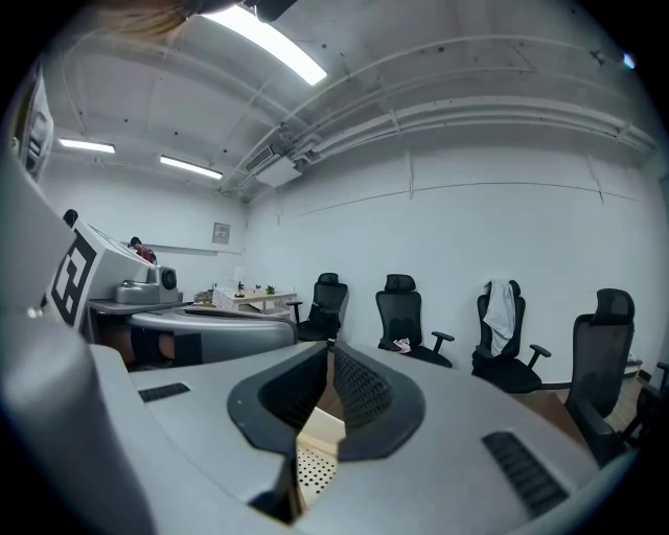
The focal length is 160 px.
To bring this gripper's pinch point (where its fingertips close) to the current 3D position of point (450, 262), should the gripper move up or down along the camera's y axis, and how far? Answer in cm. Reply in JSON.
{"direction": "up", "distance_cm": 7.9}

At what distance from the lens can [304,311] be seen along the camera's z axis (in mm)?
2641

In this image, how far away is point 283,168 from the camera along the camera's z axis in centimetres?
246.2

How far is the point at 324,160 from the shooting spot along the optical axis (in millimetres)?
2632

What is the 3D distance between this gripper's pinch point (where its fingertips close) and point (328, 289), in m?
2.092

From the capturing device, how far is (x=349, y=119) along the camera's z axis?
1.866 meters

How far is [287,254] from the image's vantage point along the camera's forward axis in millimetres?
2983

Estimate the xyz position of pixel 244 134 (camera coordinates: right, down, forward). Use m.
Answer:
(-1.622, -2.374, 2.129)

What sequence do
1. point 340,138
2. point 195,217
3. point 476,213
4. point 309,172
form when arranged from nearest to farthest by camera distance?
point 476,213, point 340,138, point 309,172, point 195,217

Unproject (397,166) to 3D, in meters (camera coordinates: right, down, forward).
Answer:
(0.849, -1.313, 1.813)

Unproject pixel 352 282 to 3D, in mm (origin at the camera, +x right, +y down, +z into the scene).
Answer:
(260, 239, 2141)

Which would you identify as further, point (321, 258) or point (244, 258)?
point (244, 258)

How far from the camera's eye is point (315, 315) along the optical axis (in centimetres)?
206.8

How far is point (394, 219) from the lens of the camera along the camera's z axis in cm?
183.1

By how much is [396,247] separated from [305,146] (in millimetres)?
1950

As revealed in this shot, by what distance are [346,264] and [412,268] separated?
890 millimetres

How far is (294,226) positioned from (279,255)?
2.255 feet

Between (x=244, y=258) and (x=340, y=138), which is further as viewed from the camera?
(x=244, y=258)

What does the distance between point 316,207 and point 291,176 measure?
0.835 meters

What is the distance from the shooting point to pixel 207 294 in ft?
11.449

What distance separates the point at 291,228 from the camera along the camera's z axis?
2996 millimetres

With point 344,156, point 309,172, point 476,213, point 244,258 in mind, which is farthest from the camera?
point 244,258

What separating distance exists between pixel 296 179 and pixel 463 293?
348.3 cm

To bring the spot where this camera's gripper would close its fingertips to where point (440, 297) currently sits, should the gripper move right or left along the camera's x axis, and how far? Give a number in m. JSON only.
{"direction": "right", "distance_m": 1.133}

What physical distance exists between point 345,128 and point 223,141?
90.48 inches

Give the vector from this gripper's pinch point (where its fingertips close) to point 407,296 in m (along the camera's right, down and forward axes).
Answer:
(0.793, 0.279, 1.478)

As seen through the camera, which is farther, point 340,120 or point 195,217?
point 195,217
